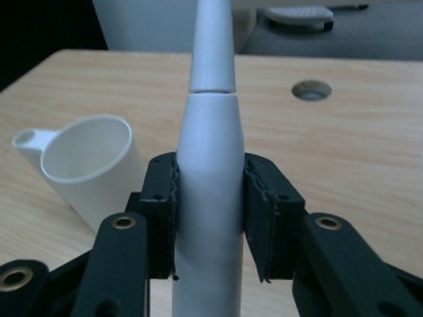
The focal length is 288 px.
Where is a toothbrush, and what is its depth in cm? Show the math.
Pixel: (209, 172)
Edges: (176, 158), (243, 159)
Size in pixels = sqrt((243 - 176)^2 + (159 - 158)^2) = 67 px
True size ≈ 2.2 cm
Distance from the camera = focal length * true size / size in pixels = 288 * 2.2 / 67 = 9.5 cm
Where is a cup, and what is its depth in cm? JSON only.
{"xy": [88, 165], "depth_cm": 26.5}
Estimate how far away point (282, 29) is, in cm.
175.0
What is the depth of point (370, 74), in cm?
37.8
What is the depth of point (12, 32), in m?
1.216
